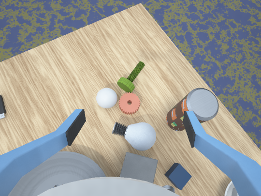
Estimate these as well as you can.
Operator: What's the range from the camera to pixel (205, 124) in cm?
Robot: 36.9cm
Operator: What's the range from the camera to the ball @ (106, 98) in cm?
Robot: 33.7cm
Operator: What's the range from the camera to the plate @ (51, 176) in cm?
Robot: 32.6cm
Operator: What's the range from the camera to the bulb @ (137, 134) in cm?
Robot: 30.7cm
